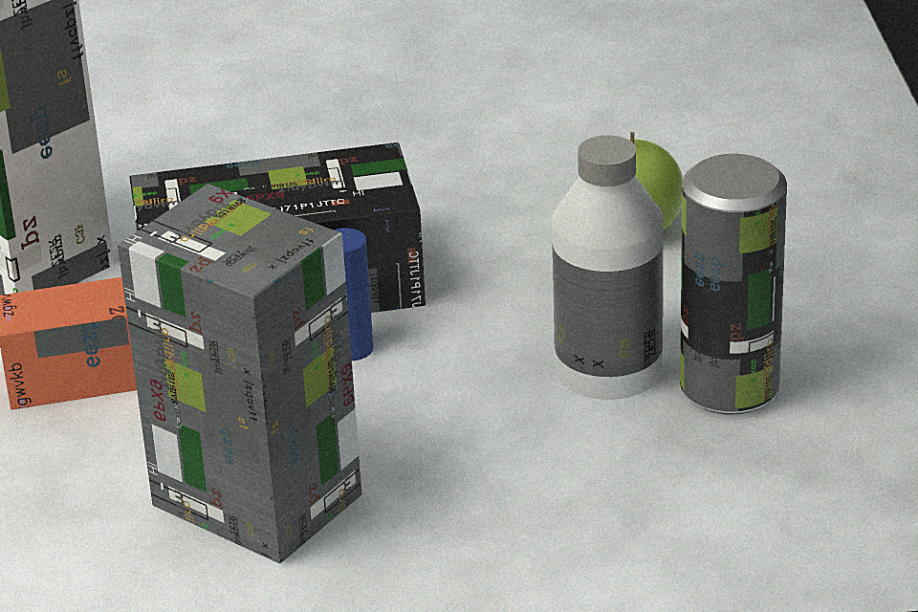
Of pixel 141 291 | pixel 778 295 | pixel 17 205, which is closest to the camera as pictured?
pixel 141 291

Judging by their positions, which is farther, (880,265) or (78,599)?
(880,265)

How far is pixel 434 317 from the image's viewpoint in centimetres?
145.9

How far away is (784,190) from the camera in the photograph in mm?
1310

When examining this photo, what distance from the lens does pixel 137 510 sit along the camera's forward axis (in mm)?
1325

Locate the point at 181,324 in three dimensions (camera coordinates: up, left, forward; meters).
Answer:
(-0.009, 0.133, 1.238)

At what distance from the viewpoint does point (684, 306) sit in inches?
53.24

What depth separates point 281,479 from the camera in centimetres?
126.1

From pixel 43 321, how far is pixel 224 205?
0.171m

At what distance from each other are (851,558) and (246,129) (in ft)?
1.799

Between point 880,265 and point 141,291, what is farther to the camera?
point 880,265

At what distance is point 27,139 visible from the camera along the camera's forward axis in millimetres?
1434

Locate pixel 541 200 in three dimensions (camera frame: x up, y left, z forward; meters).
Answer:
(0.064, -0.050, 1.558)

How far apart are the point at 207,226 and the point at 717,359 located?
0.283 metres

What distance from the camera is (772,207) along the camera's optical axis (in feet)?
4.274

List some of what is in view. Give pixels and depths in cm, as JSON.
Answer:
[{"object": "box", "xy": [243, 369], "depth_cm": 122.5}]

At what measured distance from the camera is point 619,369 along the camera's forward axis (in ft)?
4.519

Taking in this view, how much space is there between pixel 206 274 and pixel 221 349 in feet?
0.129
